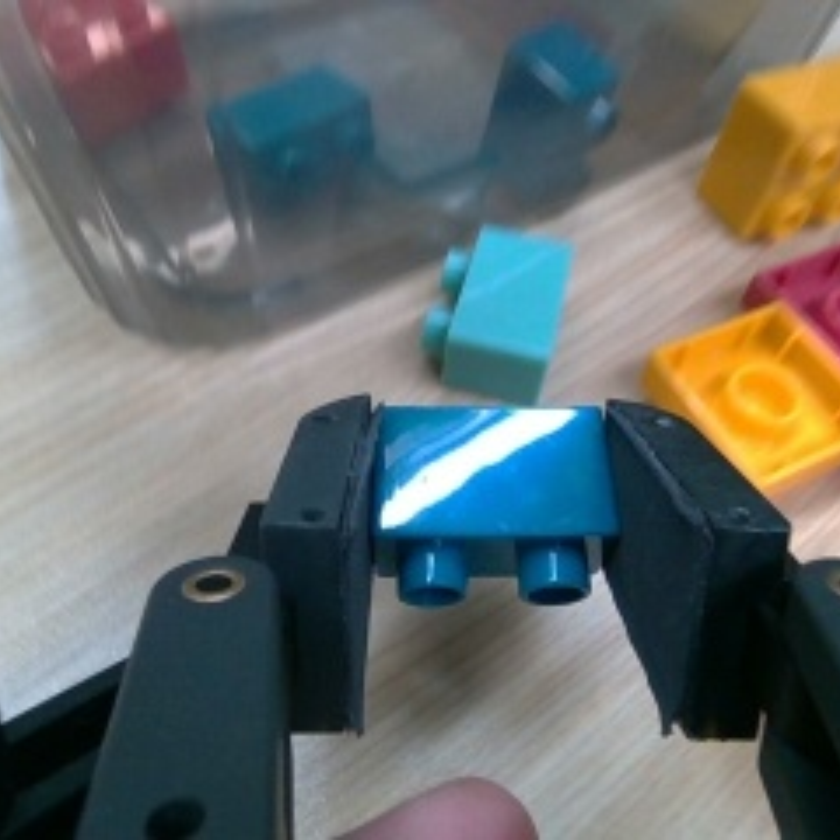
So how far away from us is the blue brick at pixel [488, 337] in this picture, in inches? 5 in.
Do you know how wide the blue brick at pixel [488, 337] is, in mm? 20 mm.
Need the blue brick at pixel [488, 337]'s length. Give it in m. 0.03 m.
